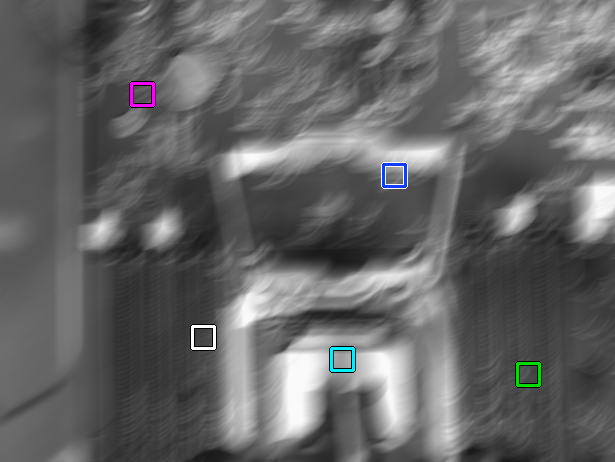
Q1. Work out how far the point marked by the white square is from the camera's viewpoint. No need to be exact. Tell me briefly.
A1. 18 centimetres from the camera.

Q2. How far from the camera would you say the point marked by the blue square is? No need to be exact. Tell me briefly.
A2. The depth is 18 centimetres.

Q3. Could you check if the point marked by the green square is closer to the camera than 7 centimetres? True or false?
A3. False.

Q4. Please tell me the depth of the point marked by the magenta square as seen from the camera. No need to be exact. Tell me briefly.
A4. About 19 centimetres from the camera.

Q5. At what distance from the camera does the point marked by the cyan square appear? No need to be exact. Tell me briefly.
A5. Roughly 17 centimetres.

